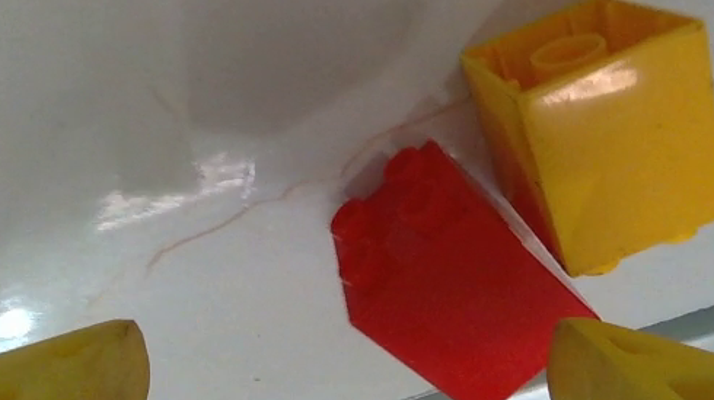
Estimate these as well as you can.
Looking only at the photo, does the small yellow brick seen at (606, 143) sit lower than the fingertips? no
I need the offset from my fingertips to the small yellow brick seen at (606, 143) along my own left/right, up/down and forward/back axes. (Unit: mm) right by 43, up by 30 and forward by 16
